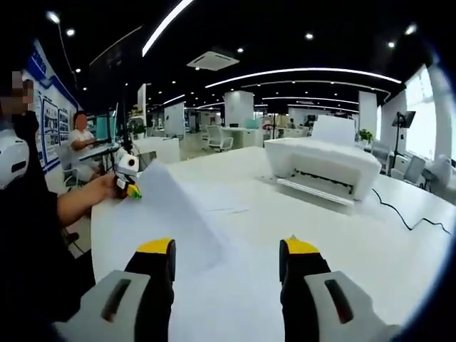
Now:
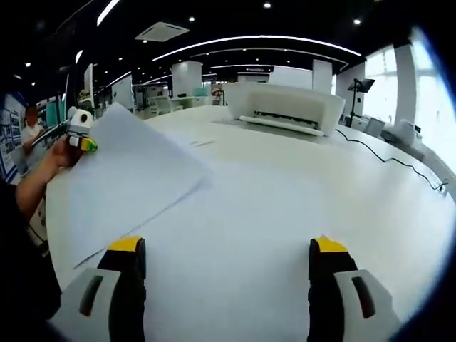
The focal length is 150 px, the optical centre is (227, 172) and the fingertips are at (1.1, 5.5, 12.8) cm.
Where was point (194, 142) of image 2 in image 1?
[227, 208]
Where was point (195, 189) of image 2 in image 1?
[217, 265]
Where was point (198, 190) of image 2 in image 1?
[217, 266]
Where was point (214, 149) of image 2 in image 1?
[244, 221]
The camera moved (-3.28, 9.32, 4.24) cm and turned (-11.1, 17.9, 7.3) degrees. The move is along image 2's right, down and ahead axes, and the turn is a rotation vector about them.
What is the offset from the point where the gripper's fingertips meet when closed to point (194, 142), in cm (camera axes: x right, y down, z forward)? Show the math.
Same point in image 1: (227, 208)
Lens distortion: small
Without the rotation = (227, 208) rotated by (11.1, -17.9, -7.3) degrees = (182, 182)
Shift in y = 182 − 142 = 40 px
Pixels from centre = 182 − 172 = 10 px
Depth = (focal length × move down − pixels from centre × move ahead) / shift = (150 × 9.32 − 10 × 4.24) / 40 = (1398 − 42.4) / 40 = 1355.6 / 40 = 33.9 cm
Right of the camera ≈ -7.8 cm
Down from the camera ≈ -7.0 cm
From the fingertips = (right, down, depth) − fingertips = (-7.8, -7.0, 33.9) − (1.1, 5.5, 12.8) = (-8.9, -12.5, 21.1) cm
Between the fingers? no
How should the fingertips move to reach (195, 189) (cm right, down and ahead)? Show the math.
Same point in image 1: (217, 265)
Lens distortion: too large to triangulate
Depth by eye ≈ 18.4 cm
Right of the camera = (x − centre x) × depth / focal length = (195 − 227) × 18.4 / 150 = -3.9 cm
Down from the camera = (y − centre y) × depth / focal length = (189 − 172) × 18.4 / 150 = 2.1 cm
From the fingertips = (right, down, depth) − fingertips = (-3.9, 2.1, 18.4) − (1.1, 5.5, 12.8) = (-5.0, -3.4, 5.6) cm
Between the fingers? no
